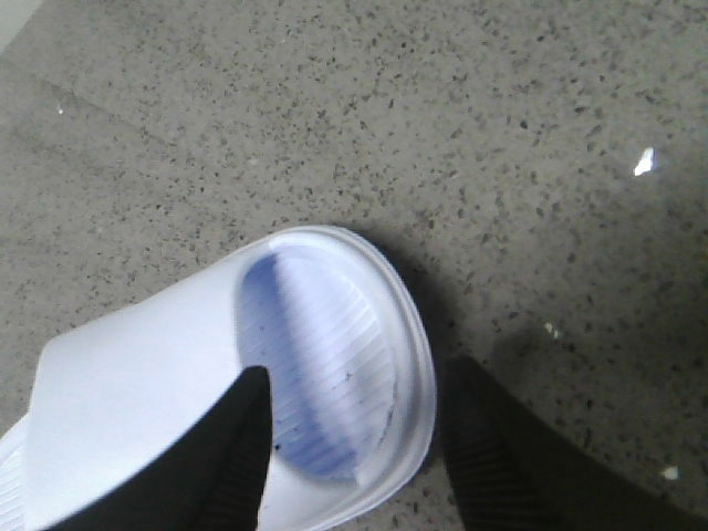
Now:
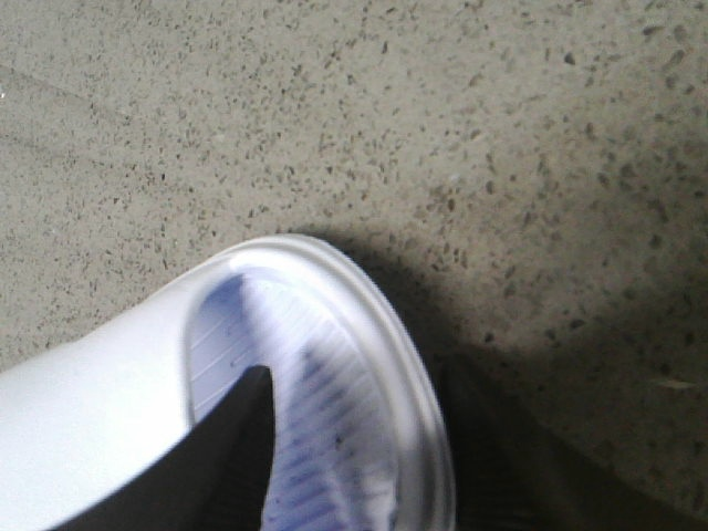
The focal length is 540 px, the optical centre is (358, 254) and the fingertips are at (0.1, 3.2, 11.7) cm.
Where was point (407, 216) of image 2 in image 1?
[397, 231]
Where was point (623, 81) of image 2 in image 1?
[559, 143]
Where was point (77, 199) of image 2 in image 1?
[123, 204]
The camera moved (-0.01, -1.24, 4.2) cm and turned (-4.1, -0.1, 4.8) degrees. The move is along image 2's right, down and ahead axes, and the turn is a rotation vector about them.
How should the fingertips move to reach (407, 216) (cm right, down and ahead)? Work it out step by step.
Same point in image 1: (397, 231)
Lens distortion: small
With the camera's turn undone = (397, 231) rotated by (4.1, 0.1, -4.8) degrees = (394, 189)
Disparity in y = 189 - 216 = -27 px
Pixels from centre = 189 - 254 = -65 px
Depth = (focal length * move down - pixels from centre * move ahead) / disparity = (540 * (-1.24) - (-65) * 4.2) / (-27) = (-669.6 - (-273)) / (-27) = -396.6 / (-27) = 14.7 cm
Right of the camera = (x - centre x) * depth / focal length = (407 - 358) * 14.7 / 540 = 1.3 cm
Down from the camera = (y - centre y) * depth / focal length = (216 - 254) * 14.7 / 540 = -1.0 cm
From the fingertips = (right, down, depth) - fingertips = (1.3, -1.0, 14.7) - (0.1, 3.2, 11.7) = (1.2, -4.2, 3.0) cm
Between the fingers? no
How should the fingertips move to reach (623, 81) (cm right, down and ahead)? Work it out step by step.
Same point in image 1: (559, 143)
Lens distortion: small
With the camera's turn undone = (559, 143) rotated by (4.1, 0.1, -4.8) degrees = (552, 85)
Disparity in x = 552 - 623 = -71 px
Pixels from centre = 552 - 358 = 194 px
Depth = (focal length * move right - pixels from centre * move ahead) / disparity = (540 * (-0.01) - 194 * 4.2) / (-71) = (-5.4 - 814.8) / (-71) = -820.2 / (-71) = 11.6 cm
Right of the camera = (x - centre x) * depth / focal length = (623 - 358) * 11.6 / 540 = 5.7 cm
Down from the camera = (y - centre y) * depth / focal length = (81 - 254) * 11.6 / 540 = -3.7 cm
From the fingertips = (right, down, depth) - fingertips = (5.7, -3.7, 11.6) - (0.1, 3.2, 11.7) = (5.6, -6.9, -0.1) cm
Between the fingers? no
